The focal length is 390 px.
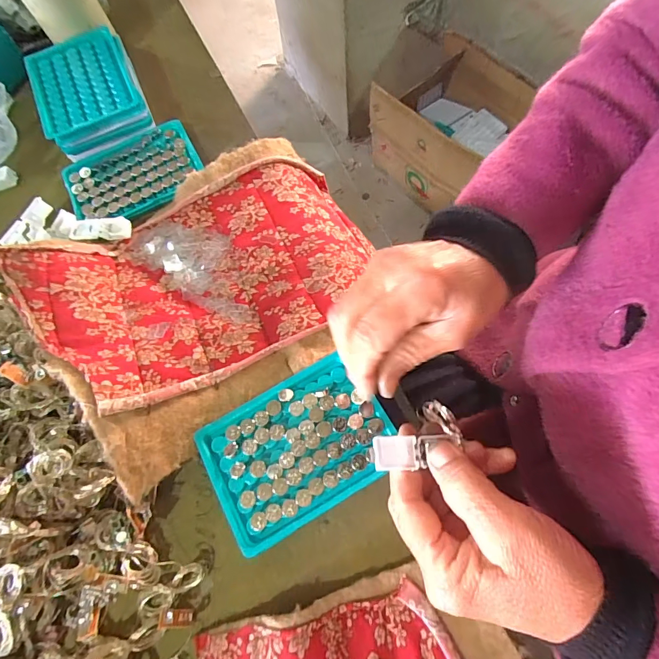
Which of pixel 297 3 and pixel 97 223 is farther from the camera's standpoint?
pixel 297 3

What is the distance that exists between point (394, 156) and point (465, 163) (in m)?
0.237

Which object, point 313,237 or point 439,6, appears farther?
point 439,6

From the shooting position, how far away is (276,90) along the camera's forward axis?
57.89 inches

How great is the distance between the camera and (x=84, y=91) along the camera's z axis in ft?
1.340

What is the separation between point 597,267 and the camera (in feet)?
0.835

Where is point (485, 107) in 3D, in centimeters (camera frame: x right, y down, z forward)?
(45.7, -64.7, 115.1)

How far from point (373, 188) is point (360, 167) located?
0.100m

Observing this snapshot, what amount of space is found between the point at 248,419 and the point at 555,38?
3.338 feet

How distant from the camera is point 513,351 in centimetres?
37.4

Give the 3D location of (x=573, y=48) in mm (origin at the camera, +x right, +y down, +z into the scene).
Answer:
(508, -585, 820)

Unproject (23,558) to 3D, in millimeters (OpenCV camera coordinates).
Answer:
(-209, 156, 269)

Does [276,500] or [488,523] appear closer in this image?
[488,523]

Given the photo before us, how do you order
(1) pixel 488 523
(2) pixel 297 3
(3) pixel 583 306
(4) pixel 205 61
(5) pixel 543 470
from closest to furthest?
(1) pixel 488 523 < (3) pixel 583 306 < (5) pixel 543 470 < (4) pixel 205 61 < (2) pixel 297 3

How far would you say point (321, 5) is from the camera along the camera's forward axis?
3.648 ft

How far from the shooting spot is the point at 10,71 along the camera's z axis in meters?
0.468

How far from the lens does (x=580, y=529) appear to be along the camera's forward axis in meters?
0.284

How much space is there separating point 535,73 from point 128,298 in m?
0.996

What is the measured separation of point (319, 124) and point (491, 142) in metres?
0.596

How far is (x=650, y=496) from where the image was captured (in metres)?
0.198

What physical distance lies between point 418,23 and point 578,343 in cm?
117.5

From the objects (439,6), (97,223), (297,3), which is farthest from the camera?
(297,3)

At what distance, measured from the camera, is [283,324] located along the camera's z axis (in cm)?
33.0
